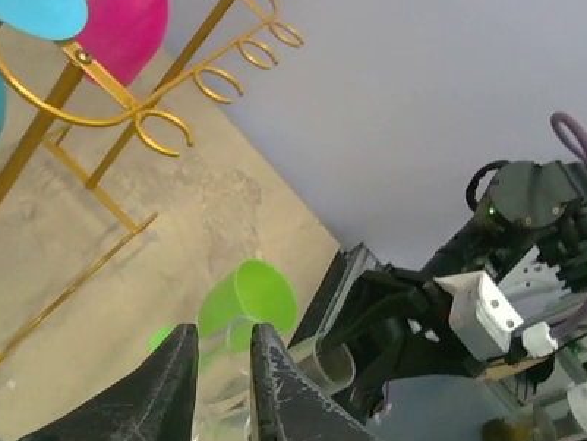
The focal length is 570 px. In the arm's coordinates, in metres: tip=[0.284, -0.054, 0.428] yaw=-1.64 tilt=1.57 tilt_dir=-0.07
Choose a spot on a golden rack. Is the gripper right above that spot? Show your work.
Golden rack: pixel (27, 147)
Going straight down, the gripper lands: below the image
Gap right in the image ~ -0.047 m
Gap up in the image ~ 0.196 m
Image right, in the arm's axes = (cos(yaw), sin(yaw)) = (cos(-1.64), sin(-1.64)) = (-0.069, -0.998)
Image up, in the arm's axes = (-sin(yaw), cos(yaw)) = (0.998, -0.069)
Move = gap right * image right + gap up * image up = -0.047 * (-0.069, -0.998) + 0.196 * (0.998, -0.069) = (0.199, 0.033) m
Goal = tip + move = (0.284, -0.054) + (0.199, 0.033) = (0.483, -0.021) m
Distance to move = sqrt(0.199**2 + 0.033**2) = 0.202 m
Lined up (within 0.02 m)? 0.202 >= 0.02, so no
